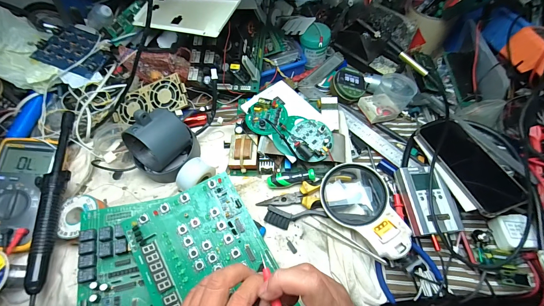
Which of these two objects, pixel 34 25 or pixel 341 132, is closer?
pixel 341 132

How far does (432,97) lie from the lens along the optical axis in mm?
502

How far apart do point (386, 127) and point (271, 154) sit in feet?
0.75

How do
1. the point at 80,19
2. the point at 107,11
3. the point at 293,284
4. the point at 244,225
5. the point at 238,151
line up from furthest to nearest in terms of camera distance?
the point at 80,19 > the point at 107,11 > the point at 238,151 > the point at 244,225 > the point at 293,284

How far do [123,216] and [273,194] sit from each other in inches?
9.24

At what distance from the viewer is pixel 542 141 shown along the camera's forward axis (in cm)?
41.4

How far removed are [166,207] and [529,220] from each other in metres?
0.51

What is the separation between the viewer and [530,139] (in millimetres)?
409

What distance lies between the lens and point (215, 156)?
488mm

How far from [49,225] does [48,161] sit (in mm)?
127

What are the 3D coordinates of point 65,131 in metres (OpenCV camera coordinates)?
(-0.354, -0.037, 0.462)

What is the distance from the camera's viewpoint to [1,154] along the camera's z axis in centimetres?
43.6

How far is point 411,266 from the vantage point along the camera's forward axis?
1.148 ft

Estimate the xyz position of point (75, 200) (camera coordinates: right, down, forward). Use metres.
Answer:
(-0.310, 0.075, 0.426)

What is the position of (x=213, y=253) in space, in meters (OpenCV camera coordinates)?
(-0.080, 0.139, 0.371)

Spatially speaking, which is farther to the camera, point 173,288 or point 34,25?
point 34,25

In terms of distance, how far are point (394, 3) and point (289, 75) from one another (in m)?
0.28

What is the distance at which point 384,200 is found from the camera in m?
0.40

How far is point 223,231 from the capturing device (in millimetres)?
386

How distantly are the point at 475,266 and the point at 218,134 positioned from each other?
17.90 inches

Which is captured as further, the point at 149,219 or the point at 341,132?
the point at 341,132

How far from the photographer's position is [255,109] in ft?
1.53

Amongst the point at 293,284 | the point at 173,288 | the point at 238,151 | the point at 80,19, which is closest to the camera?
the point at 293,284
